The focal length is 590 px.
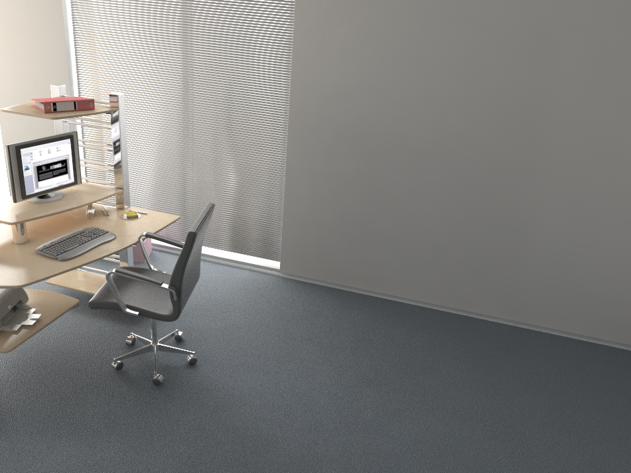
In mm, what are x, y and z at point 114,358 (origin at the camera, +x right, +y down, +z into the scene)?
(-1275, 774, 3736)

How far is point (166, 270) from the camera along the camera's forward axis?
5.06 metres

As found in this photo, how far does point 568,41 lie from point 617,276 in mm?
1723

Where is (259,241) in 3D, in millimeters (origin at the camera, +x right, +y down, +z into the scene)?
(-495, 47, 5171)

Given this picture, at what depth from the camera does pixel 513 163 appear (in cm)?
423

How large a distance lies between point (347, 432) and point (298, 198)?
206cm

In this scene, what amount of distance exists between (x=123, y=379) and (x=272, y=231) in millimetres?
1890

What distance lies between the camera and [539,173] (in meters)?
4.20

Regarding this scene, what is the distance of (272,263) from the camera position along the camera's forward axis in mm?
5222

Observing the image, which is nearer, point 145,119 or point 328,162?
point 328,162

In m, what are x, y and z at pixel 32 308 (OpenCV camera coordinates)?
(-1.84, 0.47, 3.84)

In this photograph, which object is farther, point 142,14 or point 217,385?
point 142,14

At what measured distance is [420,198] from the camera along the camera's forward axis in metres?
4.52

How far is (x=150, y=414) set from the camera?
3.41m

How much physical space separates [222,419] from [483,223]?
239 cm

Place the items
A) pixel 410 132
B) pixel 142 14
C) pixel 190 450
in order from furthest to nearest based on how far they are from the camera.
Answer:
pixel 142 14
pixel 410 132
pixel 190 450

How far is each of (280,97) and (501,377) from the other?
265cm

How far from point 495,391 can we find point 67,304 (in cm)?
289

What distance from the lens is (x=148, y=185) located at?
5.30 metres

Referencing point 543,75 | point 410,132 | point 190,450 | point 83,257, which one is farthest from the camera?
point 410,132

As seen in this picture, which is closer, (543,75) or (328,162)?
(543,75)

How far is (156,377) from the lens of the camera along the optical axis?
11.9 feet

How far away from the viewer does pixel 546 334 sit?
4.57 metres
